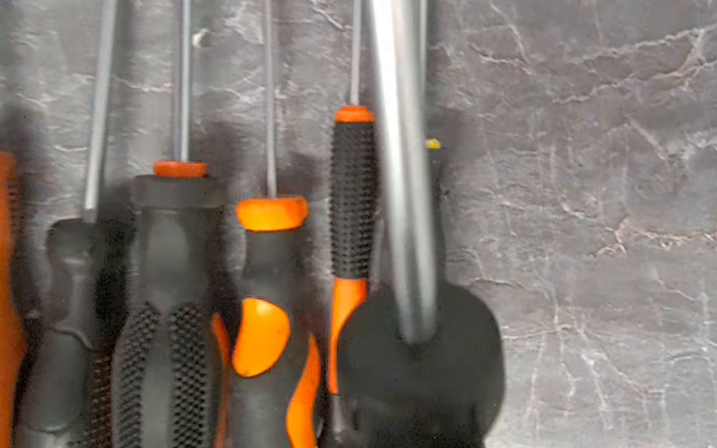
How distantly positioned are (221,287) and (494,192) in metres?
0.088

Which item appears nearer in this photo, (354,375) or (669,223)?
(354,375)

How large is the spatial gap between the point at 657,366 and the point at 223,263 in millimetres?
137

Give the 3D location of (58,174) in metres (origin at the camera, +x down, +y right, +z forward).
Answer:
(-0.015, -0.090, 0.202)

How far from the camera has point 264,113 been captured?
0.191m

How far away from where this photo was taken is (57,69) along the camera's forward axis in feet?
0.646

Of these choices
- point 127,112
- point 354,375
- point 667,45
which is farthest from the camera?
point 127,112

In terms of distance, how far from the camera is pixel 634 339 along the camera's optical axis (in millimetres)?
187

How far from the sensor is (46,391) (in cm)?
18.6

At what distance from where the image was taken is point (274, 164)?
19.1 cm

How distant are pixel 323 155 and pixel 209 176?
35mm

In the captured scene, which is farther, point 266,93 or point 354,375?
point 266,93

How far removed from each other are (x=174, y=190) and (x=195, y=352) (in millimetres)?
41

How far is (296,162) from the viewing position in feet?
0.630

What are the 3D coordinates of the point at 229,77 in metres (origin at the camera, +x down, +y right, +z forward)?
(-0.042, -0.038, 0.191)

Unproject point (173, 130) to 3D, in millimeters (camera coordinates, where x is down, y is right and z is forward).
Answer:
(-26, -53, 188)

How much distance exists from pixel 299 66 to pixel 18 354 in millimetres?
111

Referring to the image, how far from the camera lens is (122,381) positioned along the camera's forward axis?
17.8 cm

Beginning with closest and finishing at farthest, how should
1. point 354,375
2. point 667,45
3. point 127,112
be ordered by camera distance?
point 354,375 < point 667,45 < point 127,112

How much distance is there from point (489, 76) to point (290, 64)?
6.0 centimetres

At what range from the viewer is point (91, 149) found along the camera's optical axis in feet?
0.627

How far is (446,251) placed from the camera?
190mm
